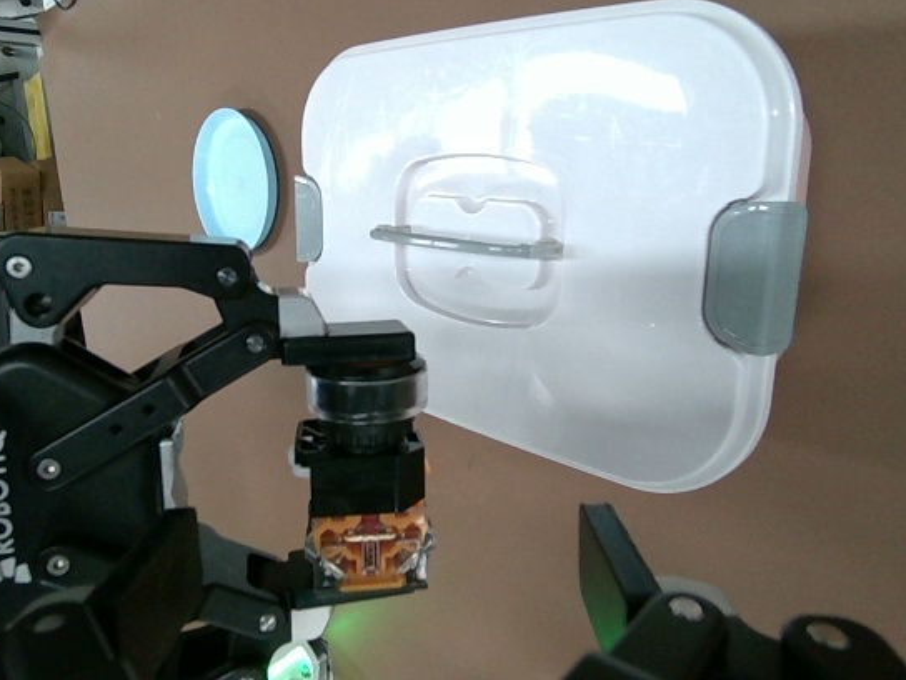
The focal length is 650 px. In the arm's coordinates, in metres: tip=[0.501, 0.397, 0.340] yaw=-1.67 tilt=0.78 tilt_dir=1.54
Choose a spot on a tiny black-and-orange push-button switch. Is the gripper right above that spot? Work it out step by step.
Tiny black-and-orange push-button switch: pixel (367, 467)
Spot straight below the gripper: (687, 362)
Error right in the picture ≈ -0.019 m
Error up in the picture ≈ 0.004 m
Picture right, in the arm's axes = (cos(yaw), sin(yaw)) = (cos(-1.67), sin(-1.67)) = (-0.099, -0.995)
Picture up, in the arm's axes = (-sin(yaw), cos(yaw)) = (0.995, -0.099)
Move = error right × picture right + error up × picture up = -0.019 × (-0.099, -0.995) + 0.004 × (0.995, -0.099) = (0.006, 0.019) m
Target = tip + move = (0.501, 0.397) + (0.006, 0.019) = (0.507, 0.416) m
Distance to move = √(0.006² + 0.019²) = 0.01992 m
Lined up (within 0.02 m)? 0.01992 < 0.02, so yes
